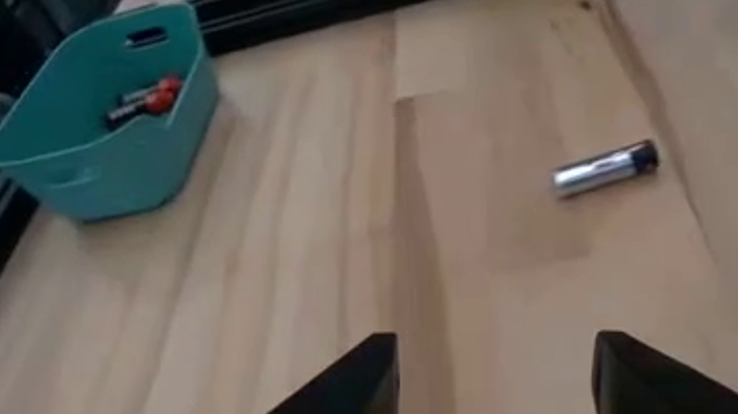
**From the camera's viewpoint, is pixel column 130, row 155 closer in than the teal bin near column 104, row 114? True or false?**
True.

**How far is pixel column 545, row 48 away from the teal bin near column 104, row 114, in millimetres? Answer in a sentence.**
As the crow flies, pixel column 545, row 48 to the teal bin near column 104, row 114 is 310 mm.

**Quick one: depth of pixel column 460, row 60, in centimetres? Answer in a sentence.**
The distance between the lens and pixel column 460, row 60 is 42.5 cm.

